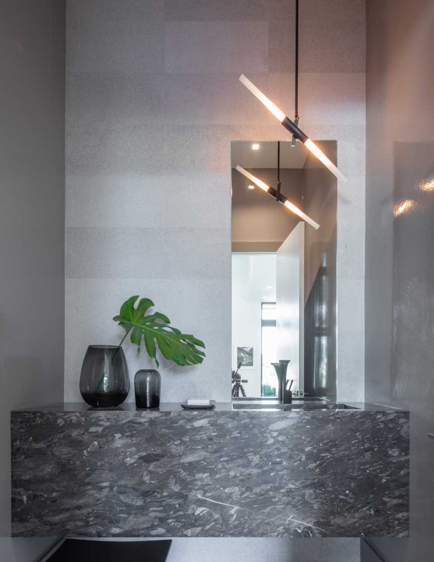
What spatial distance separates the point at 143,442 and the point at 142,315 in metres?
0.56

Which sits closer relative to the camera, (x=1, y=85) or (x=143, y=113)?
(x=1, y=85)

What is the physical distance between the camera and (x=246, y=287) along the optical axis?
2.64 meters

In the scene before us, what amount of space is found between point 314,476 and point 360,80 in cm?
188

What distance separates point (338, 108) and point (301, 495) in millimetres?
1806

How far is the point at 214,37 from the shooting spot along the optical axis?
2.73 m

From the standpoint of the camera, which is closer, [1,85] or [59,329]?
[1,85]

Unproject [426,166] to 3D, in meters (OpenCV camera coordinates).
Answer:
(0.73, -0.40, 1.91)

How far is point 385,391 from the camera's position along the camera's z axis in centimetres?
233

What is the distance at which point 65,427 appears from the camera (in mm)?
2147

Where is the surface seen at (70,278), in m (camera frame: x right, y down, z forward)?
(-0.71, -0.01, 2.67)

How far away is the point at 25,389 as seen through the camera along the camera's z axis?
2177 mm

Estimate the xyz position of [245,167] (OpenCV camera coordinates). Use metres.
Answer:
(0.14, -0.55, 2.68)

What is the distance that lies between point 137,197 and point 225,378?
0.97 metres

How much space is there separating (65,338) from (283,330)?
41.3 inches

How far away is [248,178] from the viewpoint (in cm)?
267

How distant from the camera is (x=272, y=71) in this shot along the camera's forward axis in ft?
8.93

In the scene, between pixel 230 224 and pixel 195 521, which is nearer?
pixel 195 521

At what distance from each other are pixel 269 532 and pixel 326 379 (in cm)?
79

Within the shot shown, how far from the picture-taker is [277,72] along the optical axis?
2721 millimetres

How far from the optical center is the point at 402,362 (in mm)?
2126
